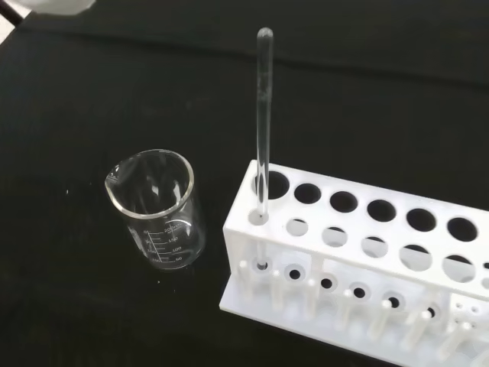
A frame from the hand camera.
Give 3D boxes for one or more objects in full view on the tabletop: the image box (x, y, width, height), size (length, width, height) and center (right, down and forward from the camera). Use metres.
- glass beaker: [105, 150, 101, 120], [0.071, 0.065, 0.096], [-0.071, 0.027, 0.410] m

